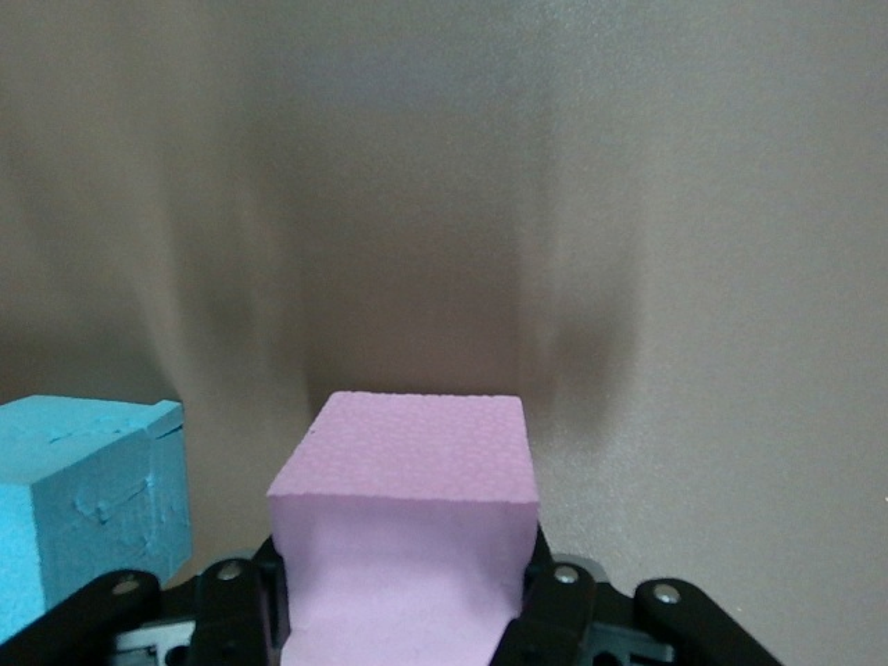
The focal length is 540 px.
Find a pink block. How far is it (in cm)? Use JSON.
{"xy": [405, 502], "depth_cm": 11.7}
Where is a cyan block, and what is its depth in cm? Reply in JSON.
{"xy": [93, 484], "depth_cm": 14.7}
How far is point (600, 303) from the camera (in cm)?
16.2
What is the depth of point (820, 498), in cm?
16.6
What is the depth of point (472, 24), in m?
0.151
